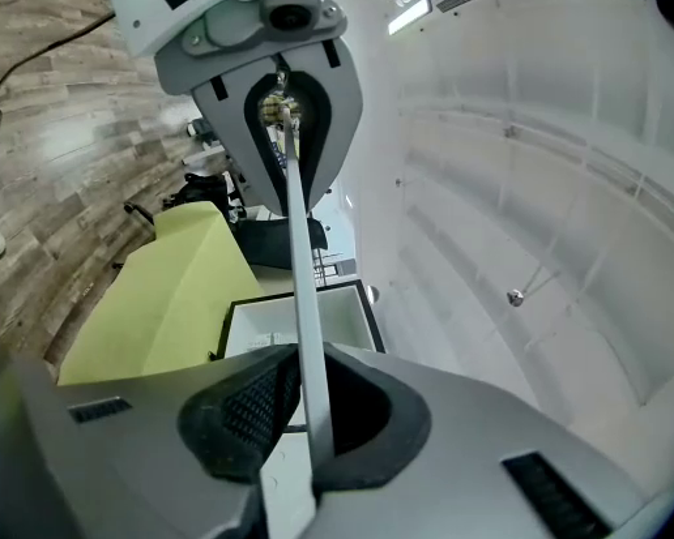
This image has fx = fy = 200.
the surface at column 485, row 248 camera distance	9 ft.
farther from viewpoint the surface at column 231, row 373 vs the surface at column 459, row 360	The surface at column 459, row 360.
depth reading for the surface at column 144, row 141	3 ft.
range to the surface at column 387, row 145	12 ft.
the surface at column 456, row 242 distance from viewpoint	11 ft.
the surface at column 231, row 373 distance from the surface at column 485, row 248	12 ft.
closest to lens, the shelf seen at column 299, row 281 or the surface at column 190, row 287	The shelf seen at column 299, row 281.
